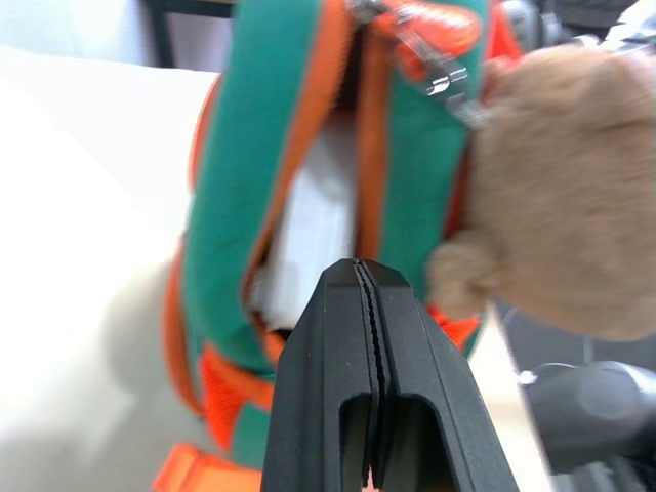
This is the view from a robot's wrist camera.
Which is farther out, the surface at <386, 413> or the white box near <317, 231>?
the white box near <317, 231>
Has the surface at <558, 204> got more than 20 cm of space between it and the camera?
no
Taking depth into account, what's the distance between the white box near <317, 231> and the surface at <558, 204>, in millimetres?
about 68 mm
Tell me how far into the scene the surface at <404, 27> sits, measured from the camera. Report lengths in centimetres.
about 9.7 cm
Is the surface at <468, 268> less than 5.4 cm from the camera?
no
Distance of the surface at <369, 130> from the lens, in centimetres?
about 11.0 cm
